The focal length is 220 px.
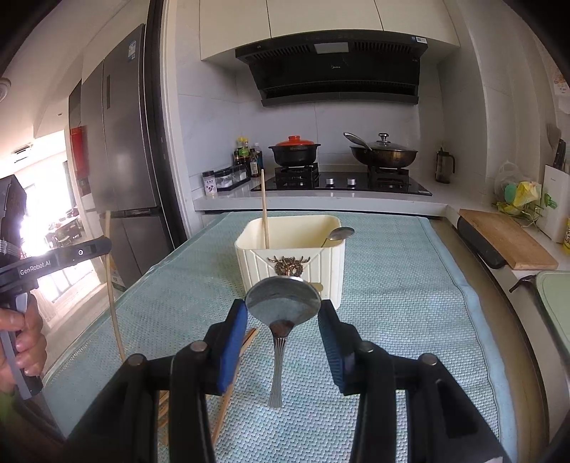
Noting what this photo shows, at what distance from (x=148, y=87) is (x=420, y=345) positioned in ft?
3.975

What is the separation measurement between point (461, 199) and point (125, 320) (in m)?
1.138

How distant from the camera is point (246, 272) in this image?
1.074 ft

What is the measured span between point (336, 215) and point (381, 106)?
830 mm

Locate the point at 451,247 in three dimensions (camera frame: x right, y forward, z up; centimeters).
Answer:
(47.2, 47.2, -0.3)

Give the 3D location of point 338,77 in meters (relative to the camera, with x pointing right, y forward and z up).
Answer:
(0.294, 0.845, 0.869)

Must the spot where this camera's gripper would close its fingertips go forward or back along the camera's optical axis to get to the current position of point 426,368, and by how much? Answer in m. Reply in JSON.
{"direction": "back", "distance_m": 0.073}

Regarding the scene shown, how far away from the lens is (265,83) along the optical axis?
95.3cm

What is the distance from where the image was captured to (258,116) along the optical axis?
1200 mm

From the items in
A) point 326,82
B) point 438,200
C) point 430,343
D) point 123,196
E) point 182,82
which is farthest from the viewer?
point 123,196

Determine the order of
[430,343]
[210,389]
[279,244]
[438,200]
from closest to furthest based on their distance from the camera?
1. [210,389]
2. [430,343]
3. [279,244]
4. [438,200]

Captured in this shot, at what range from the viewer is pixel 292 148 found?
92.1cm

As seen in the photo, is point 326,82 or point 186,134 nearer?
point 186,134

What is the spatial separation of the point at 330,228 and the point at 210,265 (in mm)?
310

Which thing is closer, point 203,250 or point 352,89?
point 203,250

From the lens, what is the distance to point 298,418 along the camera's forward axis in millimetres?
195

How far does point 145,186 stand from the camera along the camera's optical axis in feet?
2.949

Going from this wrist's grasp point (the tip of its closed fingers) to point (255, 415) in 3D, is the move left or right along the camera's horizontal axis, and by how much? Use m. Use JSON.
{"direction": "left", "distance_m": 0.031}

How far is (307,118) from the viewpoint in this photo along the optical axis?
1133 mm

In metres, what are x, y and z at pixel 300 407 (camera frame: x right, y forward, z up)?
(0.023, 0.208, -0.192)

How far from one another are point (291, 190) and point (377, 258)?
50.4 cm

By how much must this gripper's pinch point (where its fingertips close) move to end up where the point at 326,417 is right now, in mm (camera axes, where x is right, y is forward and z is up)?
(50, 63, -161)

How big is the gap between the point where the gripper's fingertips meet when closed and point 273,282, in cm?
2.2

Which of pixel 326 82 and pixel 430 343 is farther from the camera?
pixel 326 82

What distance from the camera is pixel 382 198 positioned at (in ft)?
2.274

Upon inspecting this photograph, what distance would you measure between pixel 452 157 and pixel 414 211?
57.4cm

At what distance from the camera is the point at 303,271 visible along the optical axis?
0.311 meters
